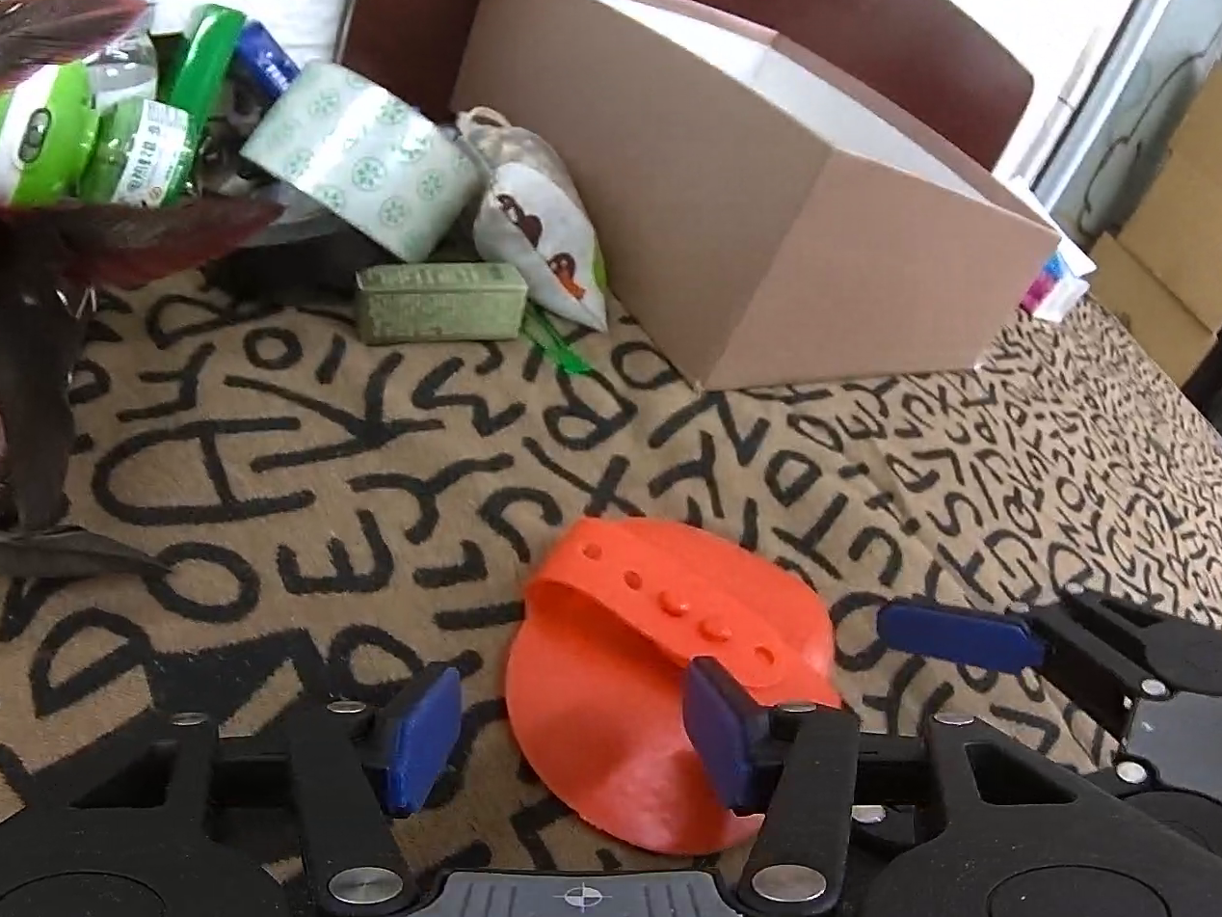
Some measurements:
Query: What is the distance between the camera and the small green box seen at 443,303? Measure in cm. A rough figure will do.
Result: 25 cm, roughly.
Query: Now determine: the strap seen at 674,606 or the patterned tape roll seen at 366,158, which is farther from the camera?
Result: Probably the patterned tape roll.
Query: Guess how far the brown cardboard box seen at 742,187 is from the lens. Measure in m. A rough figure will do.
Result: About 0.25 m.
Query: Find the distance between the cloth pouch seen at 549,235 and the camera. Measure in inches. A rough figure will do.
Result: Close to 10 in.
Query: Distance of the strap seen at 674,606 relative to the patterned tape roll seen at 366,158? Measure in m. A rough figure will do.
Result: About 0.18 m.
